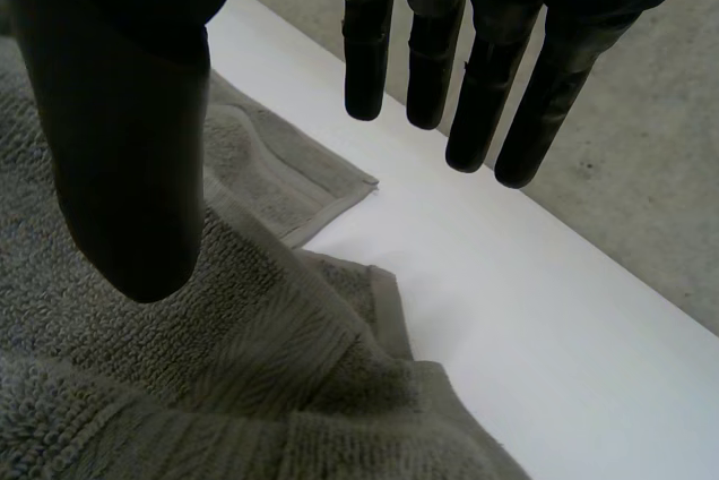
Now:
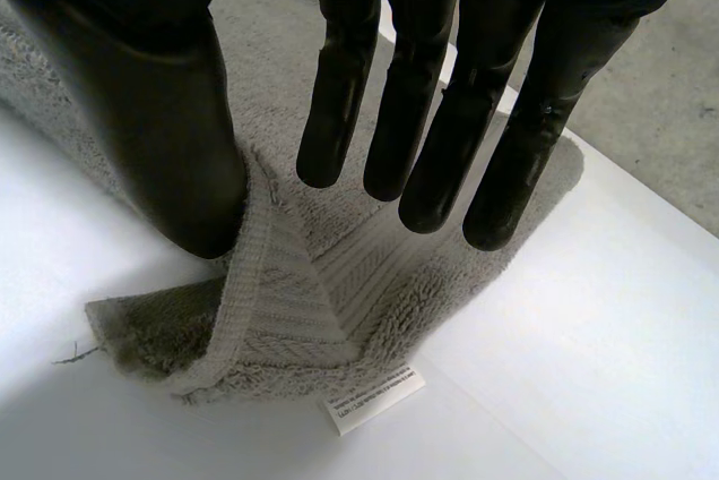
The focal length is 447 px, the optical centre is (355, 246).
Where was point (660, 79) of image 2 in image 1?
[707, 213]
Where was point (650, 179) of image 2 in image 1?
[703, 315]
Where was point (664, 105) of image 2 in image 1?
[713, 239]
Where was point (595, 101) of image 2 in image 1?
[636, 229]
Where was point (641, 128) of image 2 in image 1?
[689, 261]
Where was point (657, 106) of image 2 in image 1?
[706, 240]
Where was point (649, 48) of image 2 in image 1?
[692, 181]
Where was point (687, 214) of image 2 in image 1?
out of view
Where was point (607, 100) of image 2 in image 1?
[650, 229]
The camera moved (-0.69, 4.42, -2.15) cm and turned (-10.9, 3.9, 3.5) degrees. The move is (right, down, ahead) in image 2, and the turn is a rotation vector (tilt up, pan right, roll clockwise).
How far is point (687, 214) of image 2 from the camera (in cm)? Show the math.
Same point in image 1: out of view, so can't triangulate
Estimated depth ≈ 58.7 cm
